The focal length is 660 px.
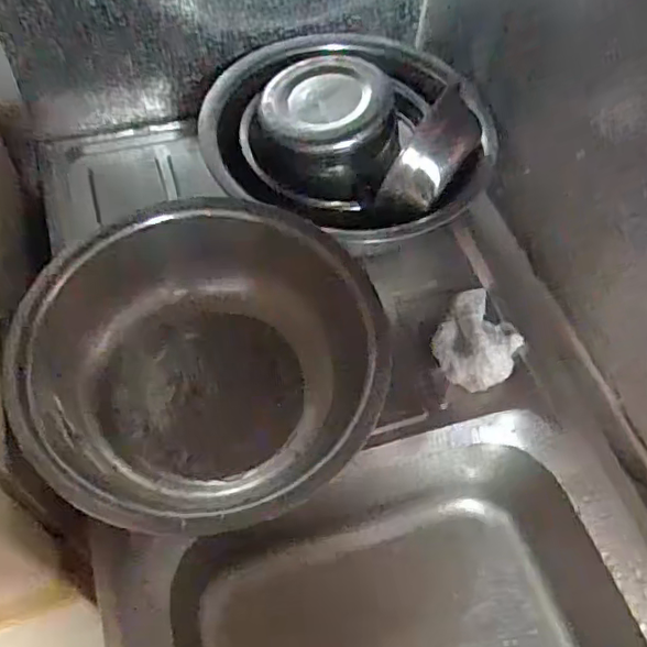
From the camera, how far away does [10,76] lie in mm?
790

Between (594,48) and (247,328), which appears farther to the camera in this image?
(247,328)

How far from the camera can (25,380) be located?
576 millimetres

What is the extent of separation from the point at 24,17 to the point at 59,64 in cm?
6.7

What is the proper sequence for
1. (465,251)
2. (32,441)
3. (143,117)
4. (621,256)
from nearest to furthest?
(32,441), (621,256), (465,251), (143,117)

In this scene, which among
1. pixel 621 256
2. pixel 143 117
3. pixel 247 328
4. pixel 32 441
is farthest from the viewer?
pixel 143 117

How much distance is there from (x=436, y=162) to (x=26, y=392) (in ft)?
1.520

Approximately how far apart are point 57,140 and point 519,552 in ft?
2.514

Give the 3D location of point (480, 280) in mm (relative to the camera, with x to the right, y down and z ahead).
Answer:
(188, -52, 785)

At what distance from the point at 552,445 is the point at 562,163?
29.4 centimetres

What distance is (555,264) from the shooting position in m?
0.747

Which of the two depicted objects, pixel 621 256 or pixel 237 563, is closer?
pixel 621 256

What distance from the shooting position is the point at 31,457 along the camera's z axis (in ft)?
1.823

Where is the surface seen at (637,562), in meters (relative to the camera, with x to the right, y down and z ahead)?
(0.294, 0.224, 0.615)

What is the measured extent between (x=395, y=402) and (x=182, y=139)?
1.622ft

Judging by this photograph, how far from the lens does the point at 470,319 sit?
69.8 centimetres

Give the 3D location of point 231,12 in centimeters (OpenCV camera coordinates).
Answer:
(-11.5, -38.9, 82.2)

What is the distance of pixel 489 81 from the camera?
782mm

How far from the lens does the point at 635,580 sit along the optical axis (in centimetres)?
61.3

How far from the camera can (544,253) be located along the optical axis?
76.4 cm

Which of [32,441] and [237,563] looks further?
[237,563]

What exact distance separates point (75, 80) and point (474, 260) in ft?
1.789

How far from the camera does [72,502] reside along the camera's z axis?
1.838 ft
